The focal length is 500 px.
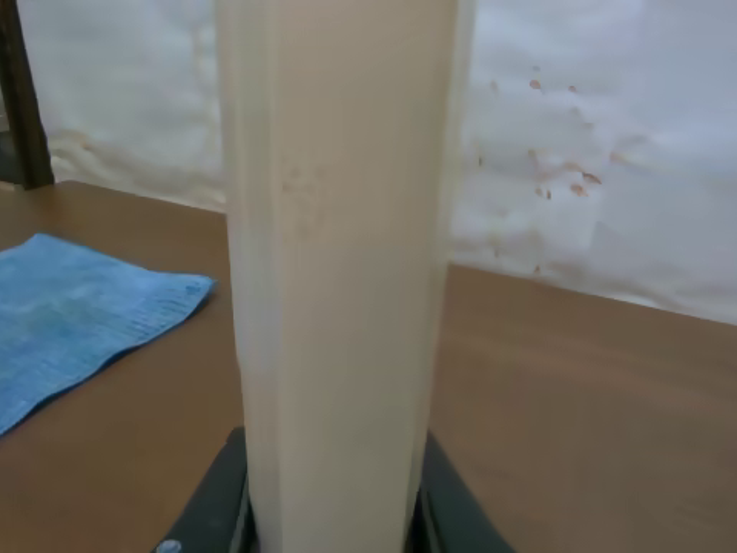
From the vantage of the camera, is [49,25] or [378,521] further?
[49,25]

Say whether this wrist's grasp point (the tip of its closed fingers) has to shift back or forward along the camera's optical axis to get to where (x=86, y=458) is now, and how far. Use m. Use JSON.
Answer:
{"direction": "forward", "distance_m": 0.195}

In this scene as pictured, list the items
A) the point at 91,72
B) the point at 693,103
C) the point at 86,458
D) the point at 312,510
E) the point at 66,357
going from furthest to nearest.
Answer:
the point at 91,72
the point at 693,103
the point at 66,357
the point at 86,458
the point at 312,510

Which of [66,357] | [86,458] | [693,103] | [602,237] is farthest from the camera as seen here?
[602,237]

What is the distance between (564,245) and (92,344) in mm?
427

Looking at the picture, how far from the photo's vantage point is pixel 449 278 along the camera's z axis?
1.677ft

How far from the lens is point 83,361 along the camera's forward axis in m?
0.372

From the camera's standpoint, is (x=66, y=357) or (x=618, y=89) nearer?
(x=66, y=357)

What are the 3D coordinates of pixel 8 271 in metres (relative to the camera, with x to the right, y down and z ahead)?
(-0.385, -0.006, 0.506)

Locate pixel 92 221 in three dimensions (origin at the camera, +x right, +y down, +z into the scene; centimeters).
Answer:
(-36.8, -7.3, 64.4)

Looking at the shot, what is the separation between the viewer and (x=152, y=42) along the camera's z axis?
63.6 centimetres

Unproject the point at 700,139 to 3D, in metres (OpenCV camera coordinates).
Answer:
(0.258, -0.107, 0.413)

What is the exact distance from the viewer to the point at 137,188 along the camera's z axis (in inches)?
29.64

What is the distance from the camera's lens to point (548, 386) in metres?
0.366

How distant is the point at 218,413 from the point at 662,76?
1.378ft

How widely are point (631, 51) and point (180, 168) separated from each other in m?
0.548

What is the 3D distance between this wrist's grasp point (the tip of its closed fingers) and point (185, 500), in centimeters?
21.6

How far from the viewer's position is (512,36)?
447 millimetres

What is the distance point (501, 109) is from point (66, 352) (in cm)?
42.9

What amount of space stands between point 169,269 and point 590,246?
0.416 m

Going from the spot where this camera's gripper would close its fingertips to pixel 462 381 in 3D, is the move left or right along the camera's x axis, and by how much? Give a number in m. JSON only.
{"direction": "right", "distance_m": 0.075}

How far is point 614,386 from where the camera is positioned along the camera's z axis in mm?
368

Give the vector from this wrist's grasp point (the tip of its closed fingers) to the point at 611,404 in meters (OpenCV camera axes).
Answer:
(0.171, 0.051, 0.254)

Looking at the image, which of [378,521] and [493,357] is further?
[493,357]

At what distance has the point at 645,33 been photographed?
405 mm

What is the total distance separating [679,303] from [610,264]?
0.064 meters

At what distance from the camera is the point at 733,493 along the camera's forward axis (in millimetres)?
289
